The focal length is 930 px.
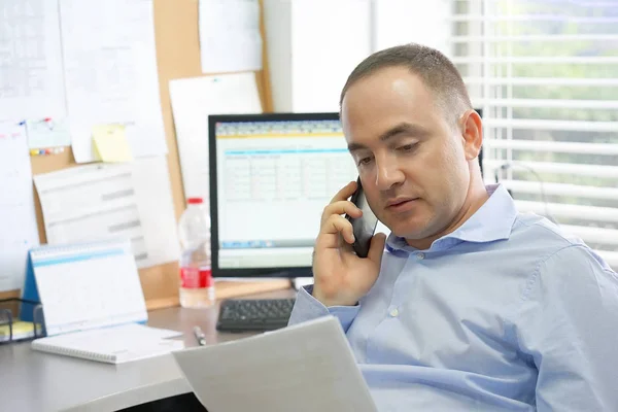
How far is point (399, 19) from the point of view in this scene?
2.72 meters

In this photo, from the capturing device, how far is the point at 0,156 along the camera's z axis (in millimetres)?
2189

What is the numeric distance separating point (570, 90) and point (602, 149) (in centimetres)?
20

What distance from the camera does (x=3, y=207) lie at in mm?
2197

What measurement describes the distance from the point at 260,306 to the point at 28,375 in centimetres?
62

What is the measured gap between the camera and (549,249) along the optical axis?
4.83ft

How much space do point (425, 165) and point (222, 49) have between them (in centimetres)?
124

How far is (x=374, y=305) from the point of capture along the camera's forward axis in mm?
1681

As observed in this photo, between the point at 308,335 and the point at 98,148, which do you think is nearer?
the point at 308,335

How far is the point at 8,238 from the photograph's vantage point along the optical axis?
220 centimetres

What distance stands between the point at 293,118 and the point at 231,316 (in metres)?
0.52

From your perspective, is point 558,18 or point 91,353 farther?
point 558,18

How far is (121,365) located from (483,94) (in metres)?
1.39

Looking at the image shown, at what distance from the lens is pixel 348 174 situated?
2.36 metres

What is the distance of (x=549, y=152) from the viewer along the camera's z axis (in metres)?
2.52

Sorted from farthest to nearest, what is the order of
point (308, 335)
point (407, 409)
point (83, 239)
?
point (83, 239), point (407, 409), point (308, 335)

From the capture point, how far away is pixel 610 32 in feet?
7.70

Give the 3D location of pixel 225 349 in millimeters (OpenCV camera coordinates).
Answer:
(-116, 198, 1286)

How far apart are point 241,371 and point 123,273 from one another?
1007 millimetres

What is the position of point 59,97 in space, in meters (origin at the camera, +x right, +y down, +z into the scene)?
(-0.61, -0.27, 2.28)

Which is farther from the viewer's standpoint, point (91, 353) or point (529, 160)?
point (529, 160)

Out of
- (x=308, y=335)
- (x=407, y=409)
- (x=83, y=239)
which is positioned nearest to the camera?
(x=308, y=335)

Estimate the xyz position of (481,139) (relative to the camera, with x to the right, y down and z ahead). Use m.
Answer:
(0.30, -0.12, 1.63)
